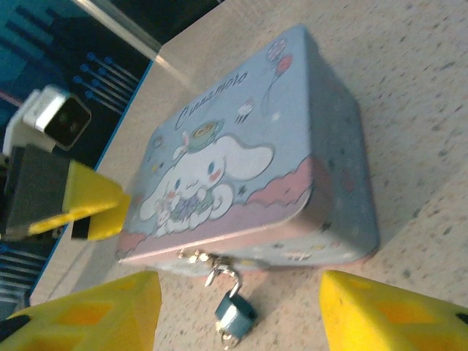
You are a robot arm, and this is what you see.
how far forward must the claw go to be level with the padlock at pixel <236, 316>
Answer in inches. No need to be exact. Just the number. 2
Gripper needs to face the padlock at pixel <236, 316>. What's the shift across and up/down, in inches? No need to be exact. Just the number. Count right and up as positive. (0, -3)
